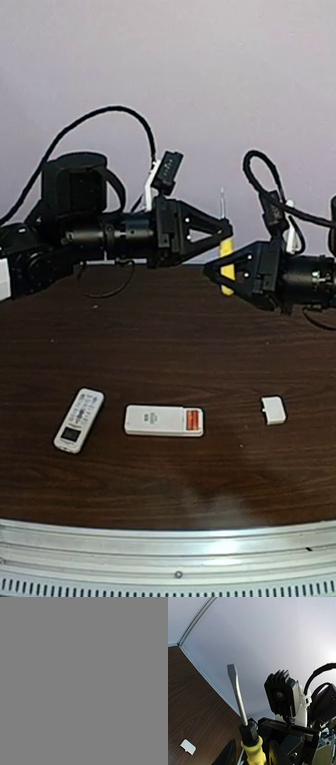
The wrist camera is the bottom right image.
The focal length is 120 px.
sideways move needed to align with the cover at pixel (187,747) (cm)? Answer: 23.2 cm left.
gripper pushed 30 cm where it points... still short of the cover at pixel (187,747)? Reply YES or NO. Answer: NO.
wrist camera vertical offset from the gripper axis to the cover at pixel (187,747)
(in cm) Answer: 25.8 cm down.
